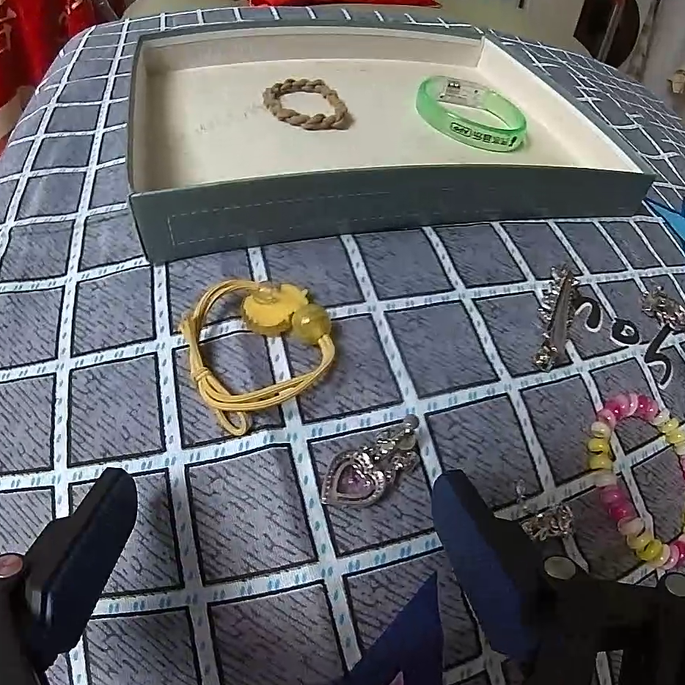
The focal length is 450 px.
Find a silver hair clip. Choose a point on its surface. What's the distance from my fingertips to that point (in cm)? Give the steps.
Where the fingertips would meet: at (282, 471), depth ≈ 13.1 cm
Silver hair clip: at (361, 475), depth ≈ 13.1 cm
Forward = object depth - fingertip depth = 13.1 - 13.1 = 0.0 cm
Right of the fingertips ≈ 2.3 cm
Down from the fingertips ≈ 0.2 cm
Total distance = sqrt(forward^2 + right^2 + down^2) = sqrt(0.0^2 + 2.3^2 + 0.2^2) = 2.3 cm
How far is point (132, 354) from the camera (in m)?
0.154
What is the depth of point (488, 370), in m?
0.151
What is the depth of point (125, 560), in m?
0.116
